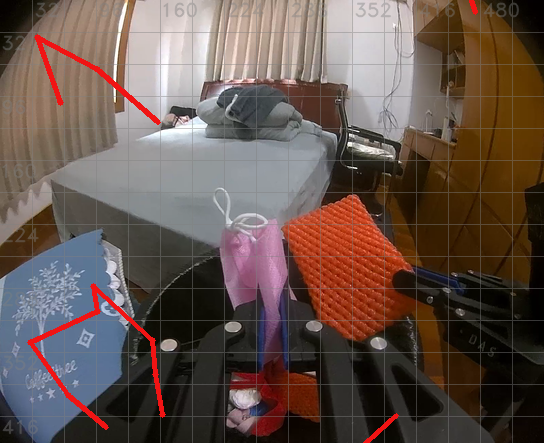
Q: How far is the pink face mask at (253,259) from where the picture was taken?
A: The z-distance from the camera to the pink face mask at (253,259) is 0.108 metres.
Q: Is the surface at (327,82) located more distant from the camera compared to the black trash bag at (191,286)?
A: yes
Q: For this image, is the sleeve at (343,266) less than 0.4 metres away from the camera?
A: yes
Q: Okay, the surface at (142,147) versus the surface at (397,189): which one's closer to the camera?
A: In the depth comparison of the surface at (142,147) and the surface at (397,189), the closer one is the surface at (142,147).
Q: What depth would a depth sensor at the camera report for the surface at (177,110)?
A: From the lens, the surface at (177,110) is about 2.257 metres away.
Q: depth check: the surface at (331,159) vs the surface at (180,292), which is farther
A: Seen from the camera, of the surface at (331,159) and the surface at (180,292) the further one is the surface at (331,159).
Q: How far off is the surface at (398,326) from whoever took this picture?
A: The surface at (398,326) appears at a camera distance of 0.203 metres.
